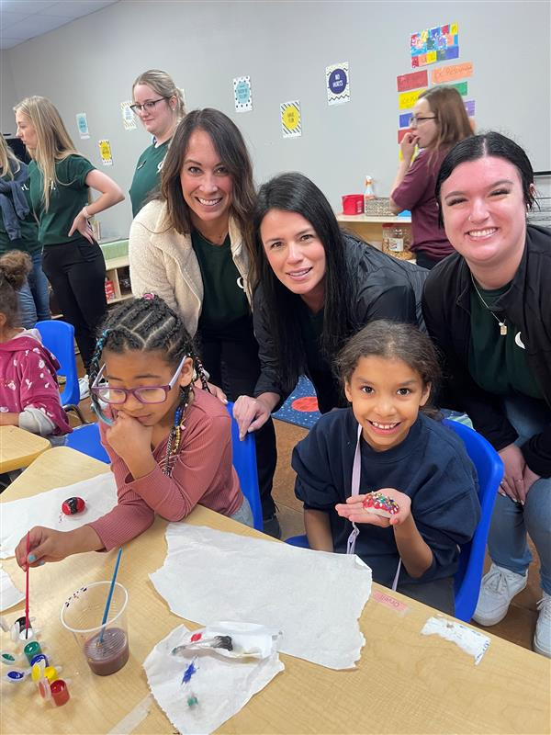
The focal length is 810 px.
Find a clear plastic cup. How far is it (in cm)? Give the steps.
Pixel: (92, 630)
Opposite edges: (89, 584), (109, 673)
Size in the image = sqrt((109 - 89)^2 + (673 - 584)^2) = 91 px
Real size ≈ 11.3 cm
Distance from the camera = focal length * real size / size in the image = 810 * 11.3 / 91 = 100.6 cm
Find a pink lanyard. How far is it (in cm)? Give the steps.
Pixel: (357, 491)
Opposite edges: (359, 425), (394, 591)
Size in the image = sqrt((394 - 359)^2 + (591 - 425)^2) = 170 px
Real size ≈ 26.9 cm
Distance from the camera = focal length * real size / size in the image = 810 * 26.9 / 170 = 128.2 cm
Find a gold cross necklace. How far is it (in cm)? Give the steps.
Pixel: (489, 310)
Opposite edges: (471, 273), (506, 333)
Size in the image = sqrt((506 - 471)^2 + (333 - 273)^2) = 69 px
Real size ≈ 11.9 cm
Distance from the camera = focal length * real size / size in the image = 810 * 11.9 / 69 = 139.7 cm
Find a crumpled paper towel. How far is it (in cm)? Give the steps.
Pixel: (269, 591)
Opposite edges: (166, 558), (357, 618)
Size in the image = sqrt((357 - 166)^2 + (618 - 558)^2) = 200 px
Real size ≈ 26.1 cm
Distance from the camera = focal length * real size / size in the image = 810 * 26.1 / 200 = 105.7 cm
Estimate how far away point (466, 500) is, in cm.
120.1
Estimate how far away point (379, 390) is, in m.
1.247
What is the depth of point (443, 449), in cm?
123.8
